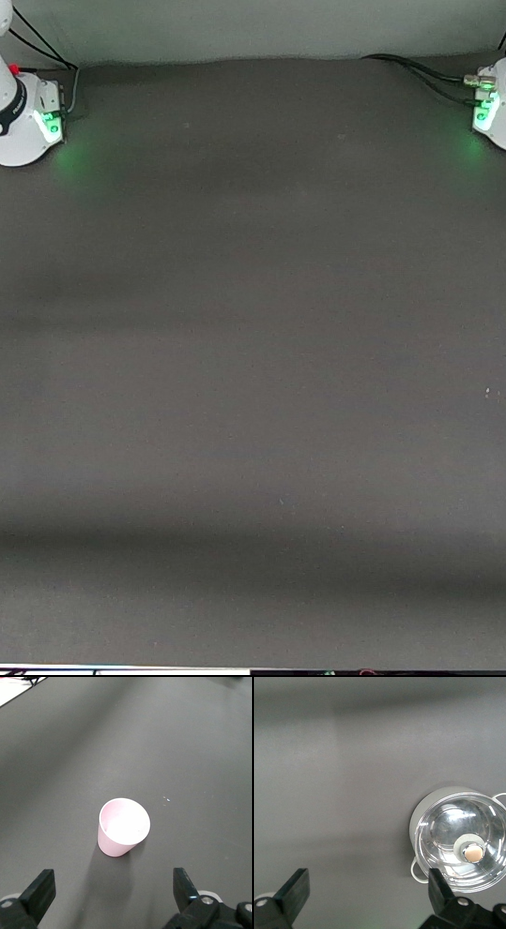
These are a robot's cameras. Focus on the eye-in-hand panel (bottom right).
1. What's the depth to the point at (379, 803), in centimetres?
61.8cm
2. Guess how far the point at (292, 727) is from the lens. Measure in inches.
23.6in
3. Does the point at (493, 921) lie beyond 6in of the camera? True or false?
false
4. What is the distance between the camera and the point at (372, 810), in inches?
24.5in
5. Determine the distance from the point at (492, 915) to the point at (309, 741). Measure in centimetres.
61.7cm
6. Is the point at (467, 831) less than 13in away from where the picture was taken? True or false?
false
